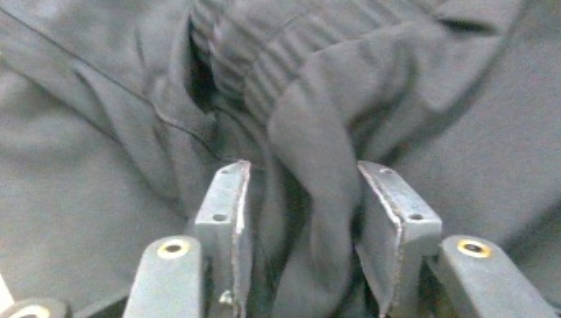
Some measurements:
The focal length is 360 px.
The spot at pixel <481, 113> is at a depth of 4.3 in.
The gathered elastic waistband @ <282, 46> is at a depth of 4.1 in.
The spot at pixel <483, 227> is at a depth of 3.9 in.
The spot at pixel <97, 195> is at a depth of 4.9 in.
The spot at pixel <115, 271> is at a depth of 4.3 in.
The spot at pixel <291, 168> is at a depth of 3.6 in.
